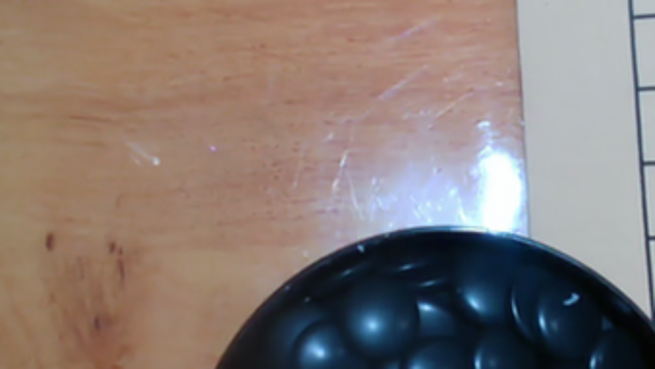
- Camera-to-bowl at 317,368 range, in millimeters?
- ~226 millimeters
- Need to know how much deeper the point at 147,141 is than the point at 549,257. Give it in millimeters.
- ~60 millimeters
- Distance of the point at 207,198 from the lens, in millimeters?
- ~271 millimeters
